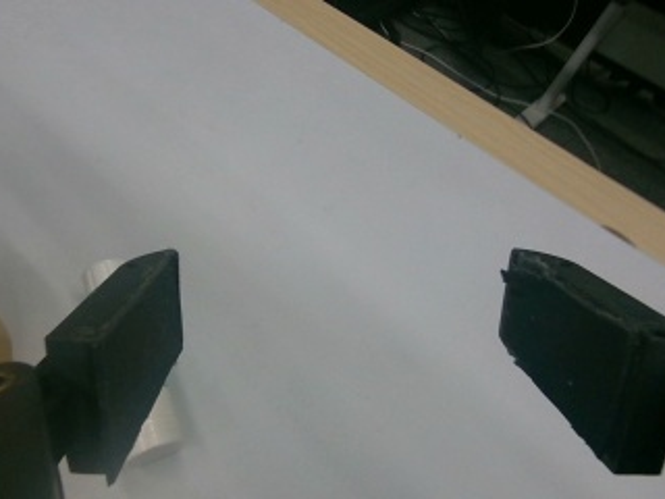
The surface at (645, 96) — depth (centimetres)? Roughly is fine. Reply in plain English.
The surface at (645, 96) lies at roughly 170 cm from the camera.
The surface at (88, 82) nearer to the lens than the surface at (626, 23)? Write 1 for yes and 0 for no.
1
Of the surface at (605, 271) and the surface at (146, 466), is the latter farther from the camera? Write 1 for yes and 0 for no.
0
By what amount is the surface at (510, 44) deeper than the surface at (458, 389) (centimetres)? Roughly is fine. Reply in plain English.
Relative to the camera, the surface at (510, 44) is deeper than the surface at (458, 389) by 143 cm.
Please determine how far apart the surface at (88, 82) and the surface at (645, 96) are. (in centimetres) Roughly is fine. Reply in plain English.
The surface at (88, 82) and the surface at (645, 96) sit about 195 cm from each other.
